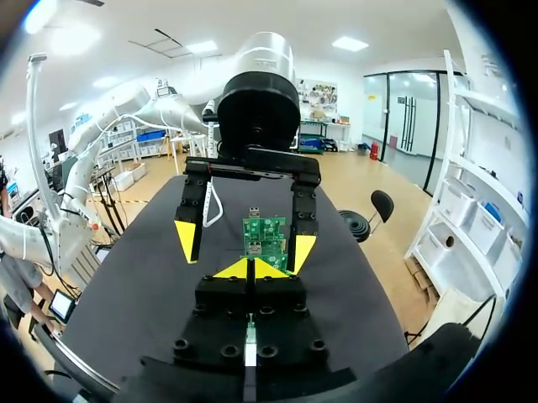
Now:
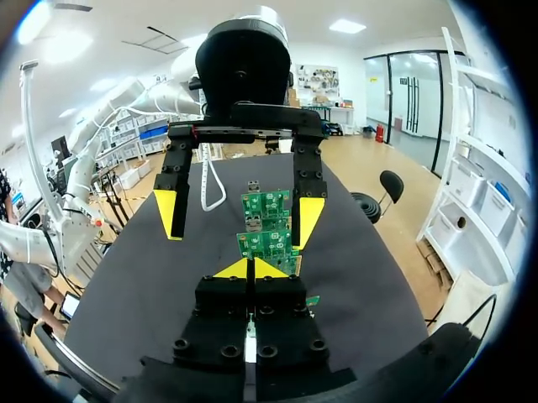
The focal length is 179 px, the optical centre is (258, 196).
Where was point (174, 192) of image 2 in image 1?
[193, 225]
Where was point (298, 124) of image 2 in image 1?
[300, 171]
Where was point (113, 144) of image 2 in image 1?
[110, 144]
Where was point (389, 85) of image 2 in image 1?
[387, 103]
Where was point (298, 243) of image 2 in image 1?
[292, 270]
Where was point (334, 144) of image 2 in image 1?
[328, 160]
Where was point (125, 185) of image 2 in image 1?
[119, 187]
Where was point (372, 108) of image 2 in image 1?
[369, 126]
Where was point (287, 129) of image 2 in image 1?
[290, 173]
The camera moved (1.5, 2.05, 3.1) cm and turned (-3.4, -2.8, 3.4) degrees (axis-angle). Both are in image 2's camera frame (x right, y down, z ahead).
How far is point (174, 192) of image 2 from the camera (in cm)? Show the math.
Same point in image 1: (193, 225)
Lens distortion: too large to triangulate
Estimated depth ≈ 12.2 cm
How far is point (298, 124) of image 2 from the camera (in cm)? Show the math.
Same point in image 1: (300, 171)
Lens distortion: too large to triangulate
Estimated depth ≈ 13.5 cm
